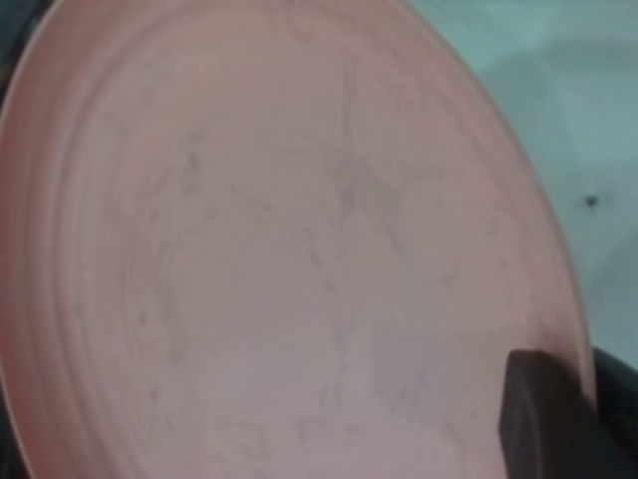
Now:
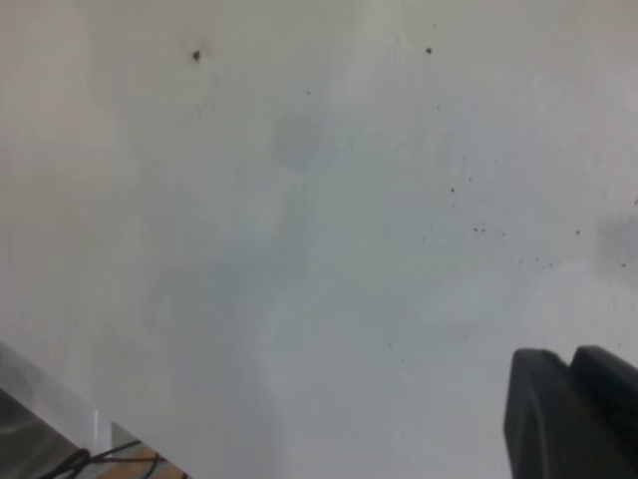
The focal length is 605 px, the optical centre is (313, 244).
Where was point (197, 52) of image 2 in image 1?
[593, 199]
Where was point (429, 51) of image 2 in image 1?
out of view
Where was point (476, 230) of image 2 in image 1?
out of view
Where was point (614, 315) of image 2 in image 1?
out of view
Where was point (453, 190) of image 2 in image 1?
out of view
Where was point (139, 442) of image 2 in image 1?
out of view
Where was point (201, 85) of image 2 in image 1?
[588, 232]
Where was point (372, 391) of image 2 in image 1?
out of view
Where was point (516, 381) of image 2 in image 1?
on the gripper
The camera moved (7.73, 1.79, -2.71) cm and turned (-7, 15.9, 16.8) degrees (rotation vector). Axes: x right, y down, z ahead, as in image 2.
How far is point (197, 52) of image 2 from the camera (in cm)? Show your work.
Match in image 1: (593, 199)
Lens distortion: small
Without the rotation = (593, 199) rotated by (7, -15.9, -16.8) degrees = (381, 79)
Shift in x = 381 - 197 = 184 px
Pixels from centre = 381 - 313 = 68 px
Depth = (focal length * move right - pixels from centre * move ahead) / shift = (605 * 7.73 - 68 * (-2.71)) / 184 = (4676.65 - (-184.28)) / 184 = 4860.93 / 184 = 26.4 cm
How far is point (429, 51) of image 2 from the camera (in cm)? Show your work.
Match in image 1: out of view, so can't triangulate
Estimated depth ≈ 21.0 cm
